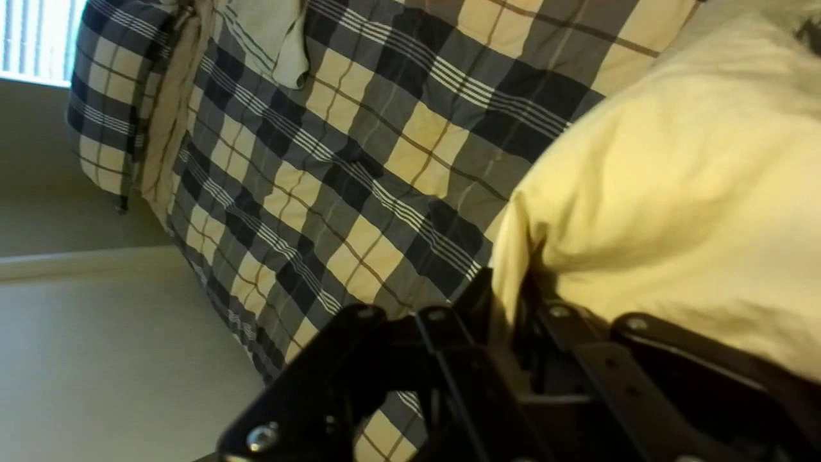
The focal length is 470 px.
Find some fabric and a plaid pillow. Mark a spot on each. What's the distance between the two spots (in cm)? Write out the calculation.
Fabric: pixel (346, 177), depth ≈ 109.2 cm
Plaid pillow: pixel (129, 27), depth ≈ 131.2 cm
Gap in the image plane ≈ 77.4 cm
Depth gap = 131.2 − 109.2 = 22.0 cm
Total distance = √(gap in the image plane² + depth gap²) = √(77.4² + 22.0²) = 80.5 cm
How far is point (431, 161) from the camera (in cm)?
94.5
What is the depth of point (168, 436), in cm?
131.7
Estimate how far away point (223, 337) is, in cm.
160.1
